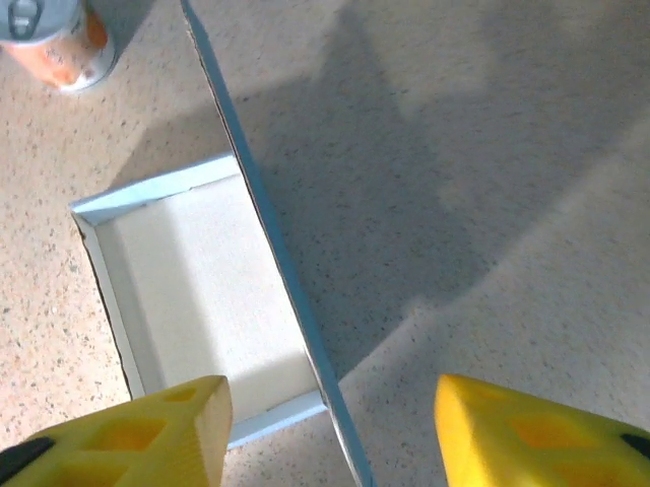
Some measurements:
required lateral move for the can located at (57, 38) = left
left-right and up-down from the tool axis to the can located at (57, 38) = left 20cm, up 8cm
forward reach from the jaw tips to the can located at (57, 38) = 25cm
